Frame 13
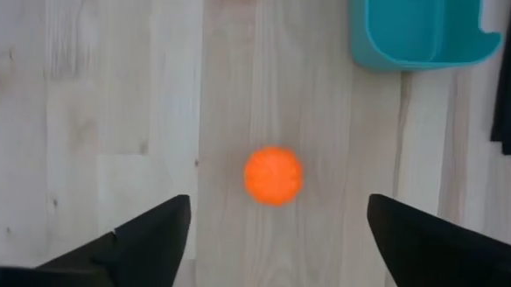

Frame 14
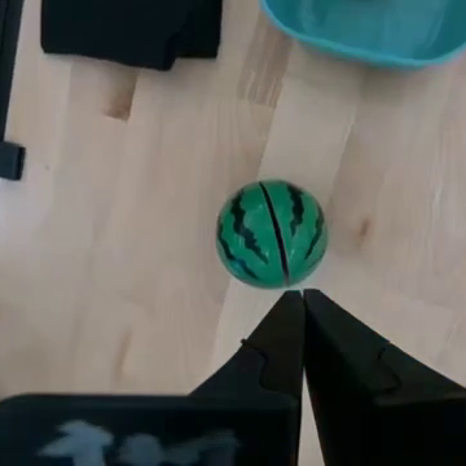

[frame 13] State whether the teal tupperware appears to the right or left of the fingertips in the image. right
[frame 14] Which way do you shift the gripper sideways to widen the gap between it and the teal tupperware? left
